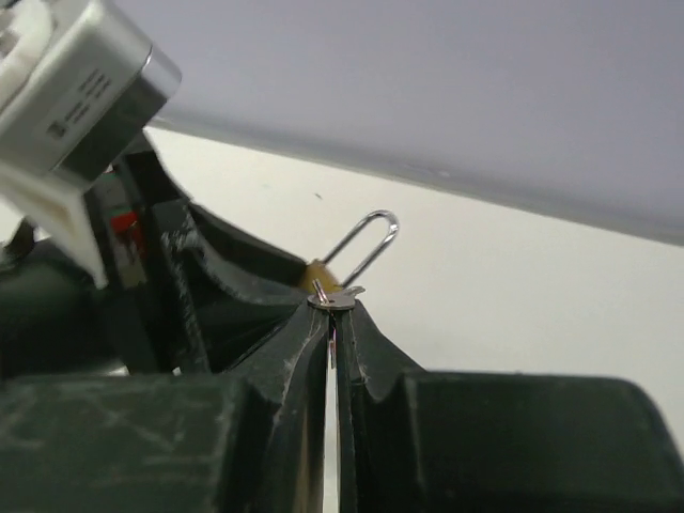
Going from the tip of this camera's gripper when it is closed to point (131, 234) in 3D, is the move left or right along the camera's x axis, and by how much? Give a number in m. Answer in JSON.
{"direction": "left", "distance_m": 0.060}

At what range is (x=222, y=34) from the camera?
58.6 centimetres

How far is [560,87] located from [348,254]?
0.327 m

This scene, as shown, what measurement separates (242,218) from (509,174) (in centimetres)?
39.0

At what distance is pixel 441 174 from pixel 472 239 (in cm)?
13.0

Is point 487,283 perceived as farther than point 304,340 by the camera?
Yes

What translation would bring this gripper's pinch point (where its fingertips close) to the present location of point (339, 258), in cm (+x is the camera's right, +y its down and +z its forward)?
(0.3, -1.2, 39.4)

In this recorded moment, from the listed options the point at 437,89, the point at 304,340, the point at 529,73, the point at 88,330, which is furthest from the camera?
the point at 437,89

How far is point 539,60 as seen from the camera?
0.485 metres

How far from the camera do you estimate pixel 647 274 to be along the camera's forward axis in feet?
1.762

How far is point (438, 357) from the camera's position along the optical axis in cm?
46.1

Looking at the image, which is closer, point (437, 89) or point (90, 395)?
point (90, 395)

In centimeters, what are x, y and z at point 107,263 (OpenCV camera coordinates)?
(-6.6, 0.3, 11.8)

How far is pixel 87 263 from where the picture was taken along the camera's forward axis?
0.382 feet

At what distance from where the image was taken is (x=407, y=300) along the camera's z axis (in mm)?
505

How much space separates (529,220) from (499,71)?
0.208m

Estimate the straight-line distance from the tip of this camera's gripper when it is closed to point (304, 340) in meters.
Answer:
0.052

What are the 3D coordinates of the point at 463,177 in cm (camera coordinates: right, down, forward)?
(18.8, -11.4, 63.6)

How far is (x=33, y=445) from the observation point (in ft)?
0.097

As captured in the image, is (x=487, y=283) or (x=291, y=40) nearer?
(x=487, y=283)

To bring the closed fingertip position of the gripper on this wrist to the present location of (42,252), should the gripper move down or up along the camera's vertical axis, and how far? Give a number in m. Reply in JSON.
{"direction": "up", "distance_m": 0.019}

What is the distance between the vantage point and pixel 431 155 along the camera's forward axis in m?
0.628

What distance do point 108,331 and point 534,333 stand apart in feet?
1.521

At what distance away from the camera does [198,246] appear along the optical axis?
5.44 inches

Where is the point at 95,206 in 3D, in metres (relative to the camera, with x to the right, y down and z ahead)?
(-0.071, -0.014, 0.122)

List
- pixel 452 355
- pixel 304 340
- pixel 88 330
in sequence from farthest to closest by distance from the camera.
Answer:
pixel 452 355, pixel 88 330, pixel 304 340
